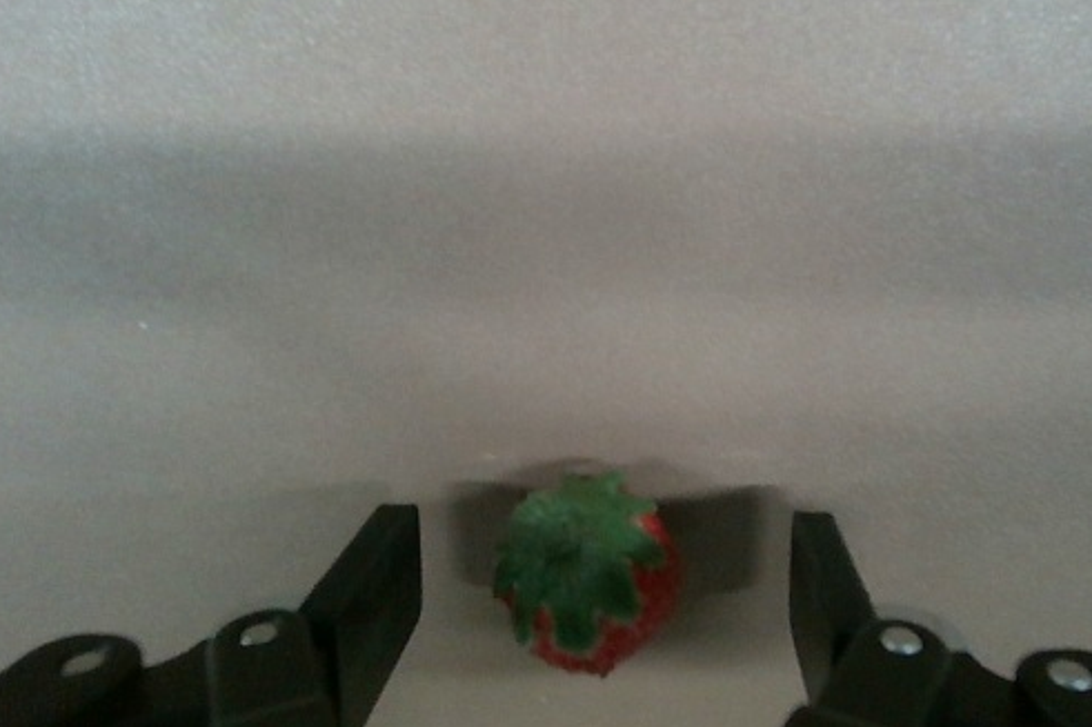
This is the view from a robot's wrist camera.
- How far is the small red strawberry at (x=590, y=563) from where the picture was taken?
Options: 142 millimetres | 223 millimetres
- 142 millimetres
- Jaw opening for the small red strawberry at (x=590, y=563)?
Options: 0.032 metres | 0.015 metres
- 0.032 metres
